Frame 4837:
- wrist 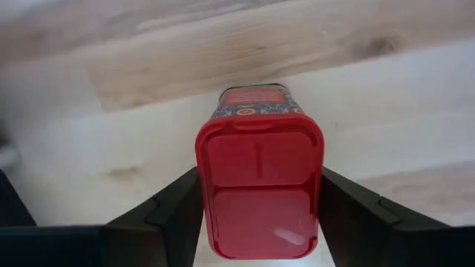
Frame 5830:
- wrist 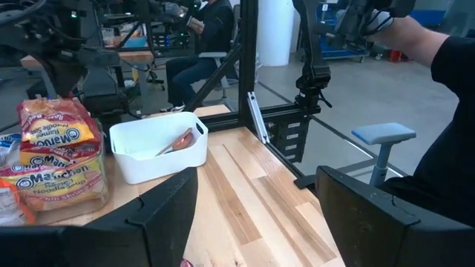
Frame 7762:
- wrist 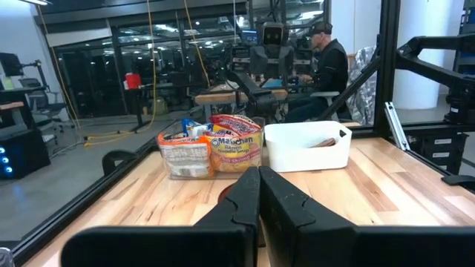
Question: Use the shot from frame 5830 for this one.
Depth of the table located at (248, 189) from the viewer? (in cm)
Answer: 50.1 cm.

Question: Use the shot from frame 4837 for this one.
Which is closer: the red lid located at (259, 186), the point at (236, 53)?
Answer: The red lid located at (259, 186).

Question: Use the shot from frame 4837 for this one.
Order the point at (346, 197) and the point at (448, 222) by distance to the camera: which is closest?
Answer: The point at (346, 197).

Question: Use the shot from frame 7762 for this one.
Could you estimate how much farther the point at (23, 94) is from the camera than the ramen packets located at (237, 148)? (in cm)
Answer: 286.5 cm.

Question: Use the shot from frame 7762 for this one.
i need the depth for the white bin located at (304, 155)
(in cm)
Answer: 57.0 cm.

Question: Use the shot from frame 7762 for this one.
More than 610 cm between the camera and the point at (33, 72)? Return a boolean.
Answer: False

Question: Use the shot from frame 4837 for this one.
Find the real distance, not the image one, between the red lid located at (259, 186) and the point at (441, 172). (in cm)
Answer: 17.2 cm.

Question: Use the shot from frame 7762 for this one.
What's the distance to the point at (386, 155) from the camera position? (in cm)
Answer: 61.8 cm.

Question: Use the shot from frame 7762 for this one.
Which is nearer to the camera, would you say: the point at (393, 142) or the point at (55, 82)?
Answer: The point at (393, 142).

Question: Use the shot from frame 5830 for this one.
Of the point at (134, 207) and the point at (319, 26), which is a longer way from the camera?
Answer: The point at (319, 26).

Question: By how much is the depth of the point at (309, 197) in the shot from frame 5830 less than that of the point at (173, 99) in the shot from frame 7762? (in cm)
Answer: 402.9 cm.

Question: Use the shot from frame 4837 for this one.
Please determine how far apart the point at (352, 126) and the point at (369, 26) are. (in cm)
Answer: 6.5 cm.

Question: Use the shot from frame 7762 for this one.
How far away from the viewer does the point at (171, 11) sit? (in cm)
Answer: 420.6 cm.

